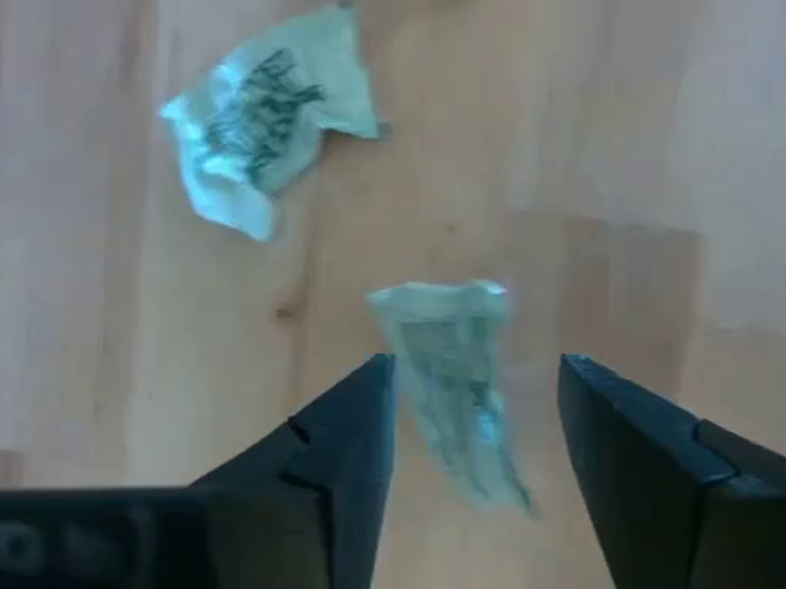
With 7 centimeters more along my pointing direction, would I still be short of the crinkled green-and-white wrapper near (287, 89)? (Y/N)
N
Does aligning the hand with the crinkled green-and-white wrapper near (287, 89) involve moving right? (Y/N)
N
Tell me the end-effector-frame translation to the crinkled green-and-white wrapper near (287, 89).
left by 4.5 centimeters, up by 5.6 centimeters, forward by 3.2 centimeters
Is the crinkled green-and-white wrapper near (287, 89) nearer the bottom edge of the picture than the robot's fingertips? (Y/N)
N
